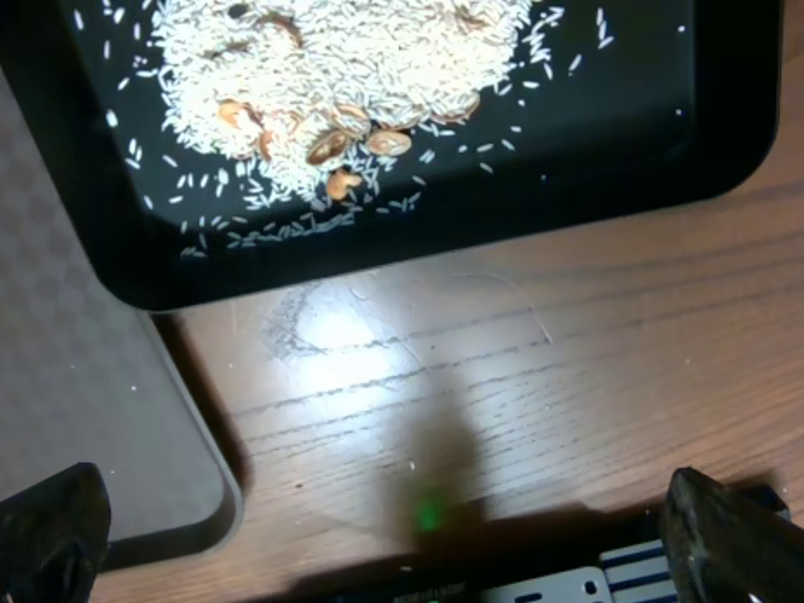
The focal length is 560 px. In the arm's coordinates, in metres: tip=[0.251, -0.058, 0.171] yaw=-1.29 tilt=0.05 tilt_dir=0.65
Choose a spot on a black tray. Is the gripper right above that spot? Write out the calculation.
Black tray: pixel (695, 139)
Spot straight below the gripper: (386, 255)
Gap right in the image ≈ 0.131 m
Gap up in the image ≈ 0.047 m
Image right, in the arm's axes = (cos(yaw), sin(yaw)) = (cos(-1.29), sin(-1.29)) = (0.277, -0.961)
Image up, in the arm's axes = (-sin(yaw), cos(yaw)) = (0.961, 0.277)
Move = gap right × image right + gap up × image up = 0.131 × (0.277, -0.961) + 0.047 × (0.961, 0.277) = (0.081, -0.113) m
Target = tip + move = (0.251, -0.058) + (0.081, -0.113) = (0.332, -0.171) m
Length of the move = √(0.081² + (-0.113)²) = 0.139 m
Lined up (within 0.02 m)? 0.139 ≥ 0.02, so no
